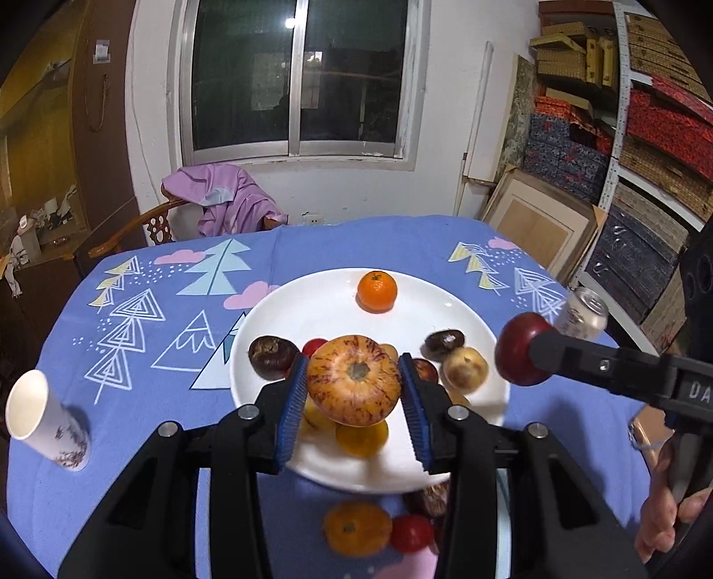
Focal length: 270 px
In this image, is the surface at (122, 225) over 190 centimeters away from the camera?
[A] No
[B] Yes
A
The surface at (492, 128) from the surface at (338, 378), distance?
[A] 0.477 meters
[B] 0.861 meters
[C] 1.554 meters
C
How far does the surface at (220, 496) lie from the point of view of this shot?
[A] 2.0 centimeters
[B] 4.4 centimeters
B
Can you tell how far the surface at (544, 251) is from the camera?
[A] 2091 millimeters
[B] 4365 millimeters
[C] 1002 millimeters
C
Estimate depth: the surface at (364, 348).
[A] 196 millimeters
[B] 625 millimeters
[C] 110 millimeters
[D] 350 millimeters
C
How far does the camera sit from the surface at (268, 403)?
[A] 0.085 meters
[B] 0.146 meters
A
